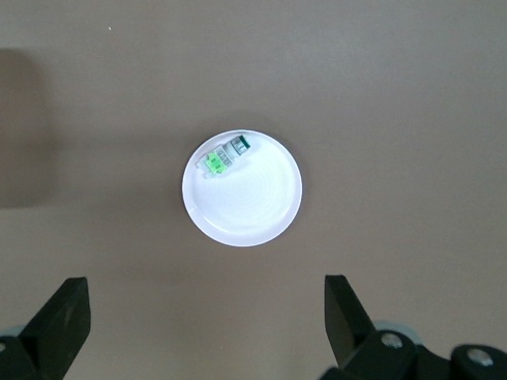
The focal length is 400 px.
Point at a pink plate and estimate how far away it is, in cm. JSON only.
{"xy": [262, 204], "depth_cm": 63.4}
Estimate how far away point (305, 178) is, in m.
0.63
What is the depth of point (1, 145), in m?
0.65
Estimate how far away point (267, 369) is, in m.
0.68
